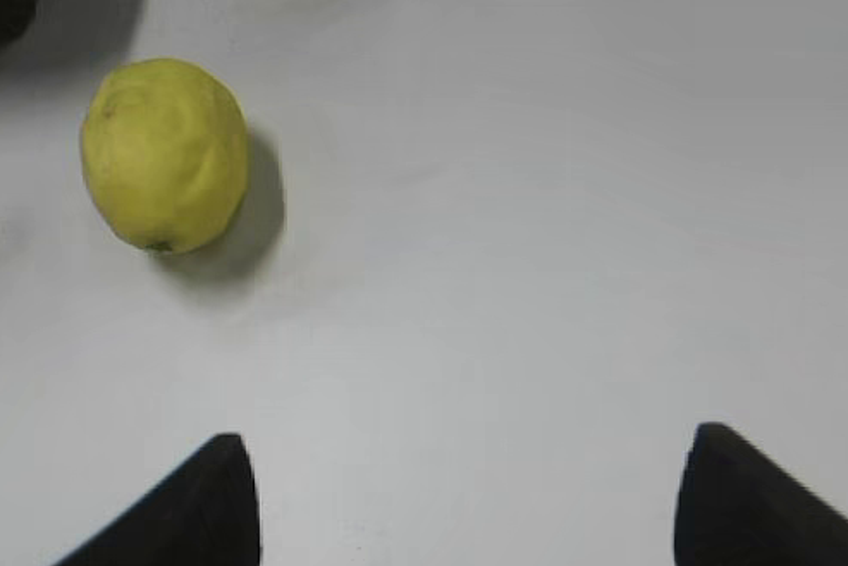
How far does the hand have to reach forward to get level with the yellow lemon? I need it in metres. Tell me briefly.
0.236 m more.

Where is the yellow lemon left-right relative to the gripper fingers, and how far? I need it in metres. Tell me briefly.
About 0.115 m to the left, I think.

